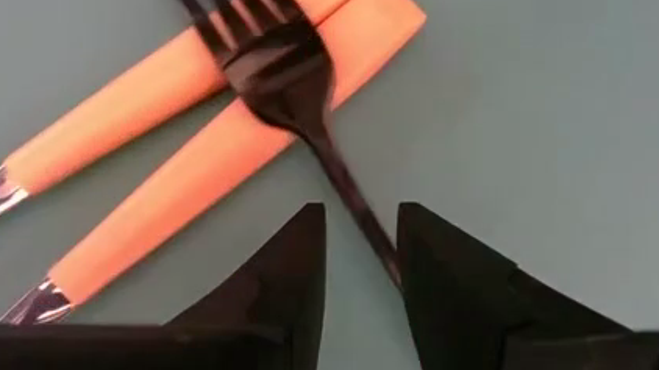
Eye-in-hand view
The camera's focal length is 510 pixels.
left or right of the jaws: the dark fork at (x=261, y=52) Left, I think.
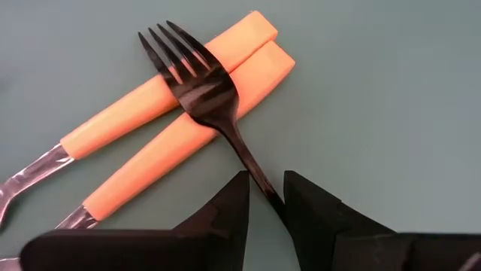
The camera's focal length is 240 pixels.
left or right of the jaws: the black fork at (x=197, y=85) Left, I think.
